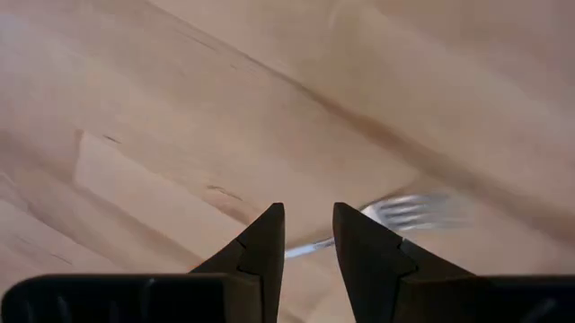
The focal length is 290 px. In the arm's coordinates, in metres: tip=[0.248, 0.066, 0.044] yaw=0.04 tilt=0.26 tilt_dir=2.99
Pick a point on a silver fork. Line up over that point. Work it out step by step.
Silver fork: pixel (408, 212)
Going straight down, the gripper lands at: (329, 168)
Error right in the picture ~ 0.043 m
Error up in the picture ~ -0.022 m
Picture right, in the arm's axes = (cos(yaw), sin(yaw)) = (cos(0.04), sin(0.04)) = (0.999, 0.040)
Picture up, in the arm's axes = (-sin(yaw), cos(yaw)) = (-0.040, 0.999)
Move = error right * picture right + error up * picture up = 0.043 * (0.999, 0.040) + (-0.022) * (-0.040, 0.999) = (0.044, -0.020) m
New position = tip + move = (0.248, 0.066) + (0.044, -0.020) = (0.292, 0.046) m
Length of the move = sqrt(0.044**2 + (-0.020)**2) = 0.048 m
Lined up before the move (within 0.02 m)? 0.048 >= 0.02, so no
